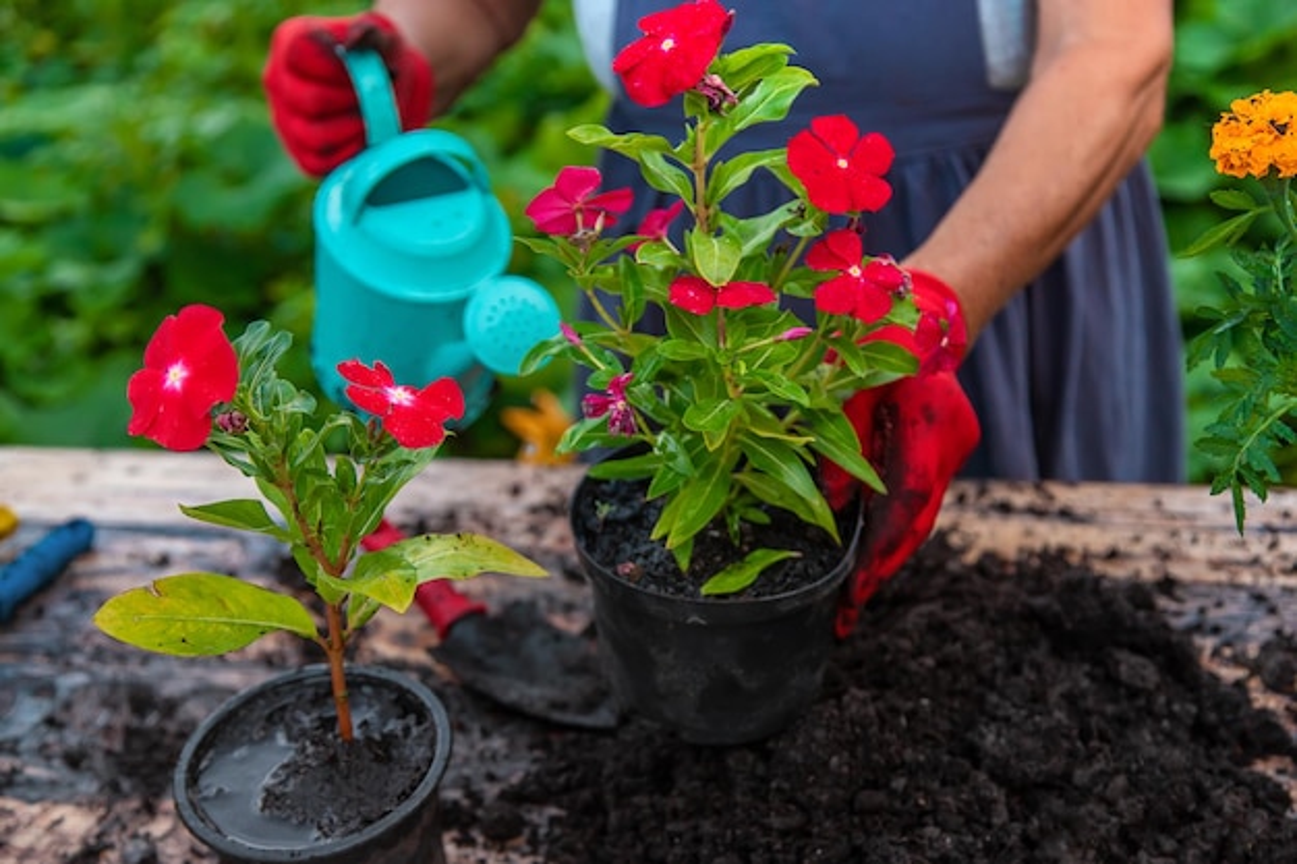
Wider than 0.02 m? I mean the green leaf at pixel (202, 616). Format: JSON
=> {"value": true}
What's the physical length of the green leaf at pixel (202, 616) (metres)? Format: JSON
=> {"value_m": 0.097}
